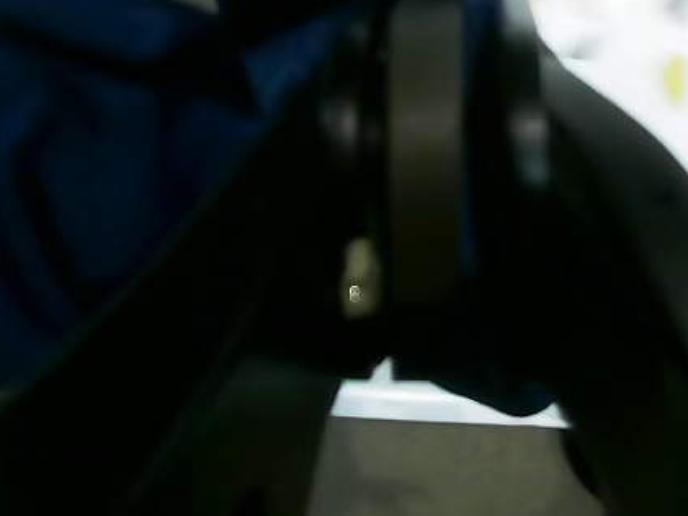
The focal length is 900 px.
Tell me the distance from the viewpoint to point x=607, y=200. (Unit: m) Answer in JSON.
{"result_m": 0.08}

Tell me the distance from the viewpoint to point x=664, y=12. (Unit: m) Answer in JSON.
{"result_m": 0.22}

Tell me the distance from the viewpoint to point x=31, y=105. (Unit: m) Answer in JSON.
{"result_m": 0.19}

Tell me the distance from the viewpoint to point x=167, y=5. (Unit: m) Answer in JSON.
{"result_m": 0.19}

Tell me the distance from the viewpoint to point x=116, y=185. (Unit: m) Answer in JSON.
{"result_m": 0.20}

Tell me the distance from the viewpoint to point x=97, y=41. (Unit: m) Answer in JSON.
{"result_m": 0.19}

